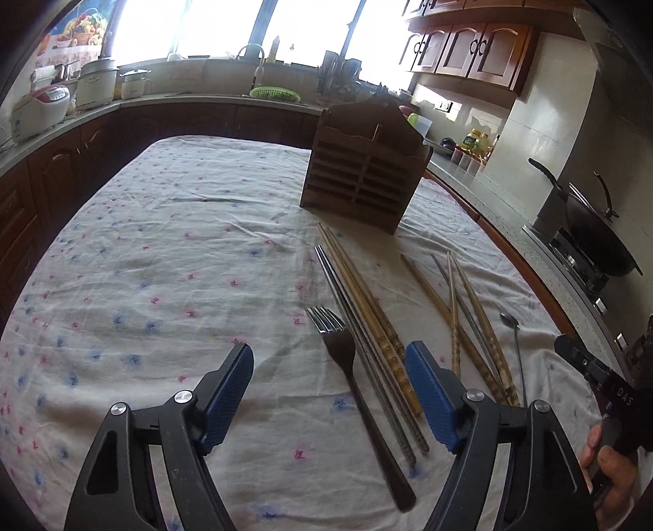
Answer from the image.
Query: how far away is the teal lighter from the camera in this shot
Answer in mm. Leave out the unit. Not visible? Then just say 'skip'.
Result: skip
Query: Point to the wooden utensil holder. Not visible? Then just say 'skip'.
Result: (363, 180)
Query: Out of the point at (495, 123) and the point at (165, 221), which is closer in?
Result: point at (165, 221)
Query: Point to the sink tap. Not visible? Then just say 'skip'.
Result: (260, 71)
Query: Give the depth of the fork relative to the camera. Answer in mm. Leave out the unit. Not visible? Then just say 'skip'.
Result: 200
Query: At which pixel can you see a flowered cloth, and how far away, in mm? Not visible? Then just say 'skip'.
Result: (163, 266), 217 mm
